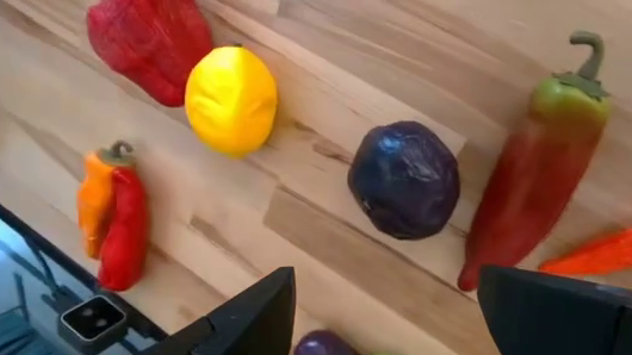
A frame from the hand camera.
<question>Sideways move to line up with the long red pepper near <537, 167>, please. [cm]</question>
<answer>7.8 cm right.</answer>
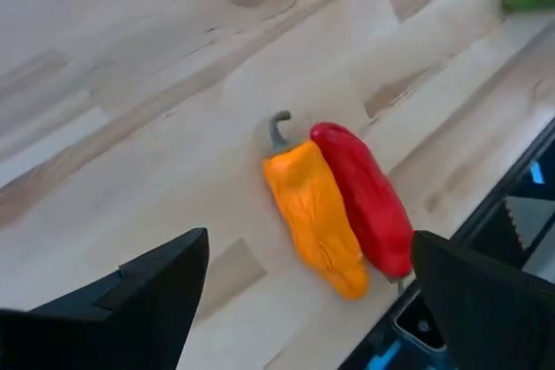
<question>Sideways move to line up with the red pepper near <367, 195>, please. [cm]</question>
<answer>4.0 cm right.</answer>
